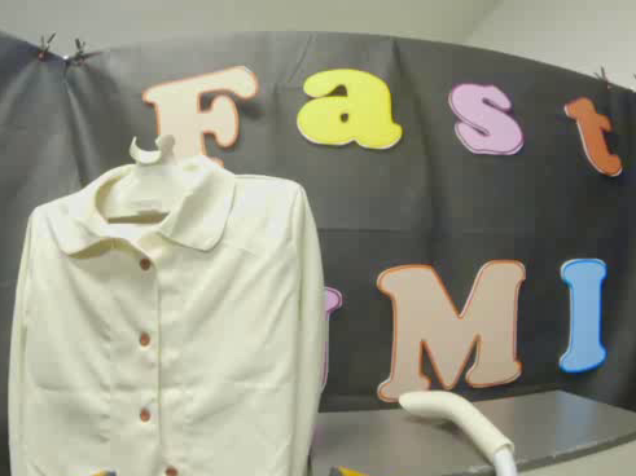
What's the depth of the point at (507, 246) in this frame? -> 35.8 in.
I'm trying to tell which is farther from the camera, the point at (487, 42) or the point at (394, 148). -> The point at (487, 42) lies farther out.
distance from camera to the point at (162, 260)? -> 18.6 in, roughly.
Distance from the point at (20, 254) to the point at (394, 148)? -> Just about 32.1 in.
What depth does the camera see the point at (343, 303) at? -> I'd estimate 33.3 in.
